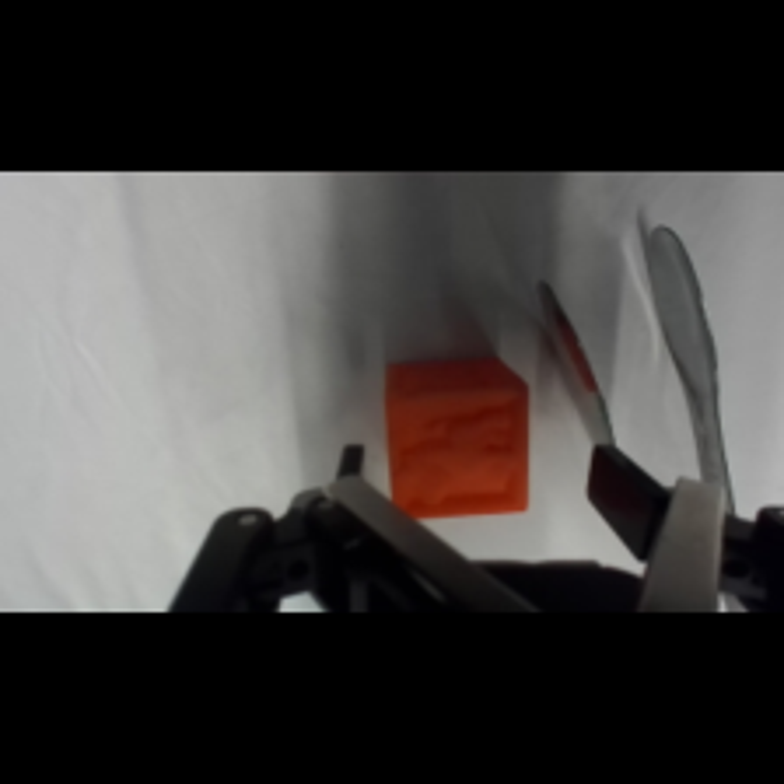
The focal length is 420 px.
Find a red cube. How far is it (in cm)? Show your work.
Location: (456, 435)
Endpoints: (390, 437), (526, 437)
Apparent span = 526 - 390 = 136 px
Physical span ≈ 5.4 cm
Distance = focal length × physical span / apparent span = 420 × 5.4 / 136 = 16.7 cm
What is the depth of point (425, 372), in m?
0.195
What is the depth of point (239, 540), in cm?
9.4
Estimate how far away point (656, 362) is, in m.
0.211
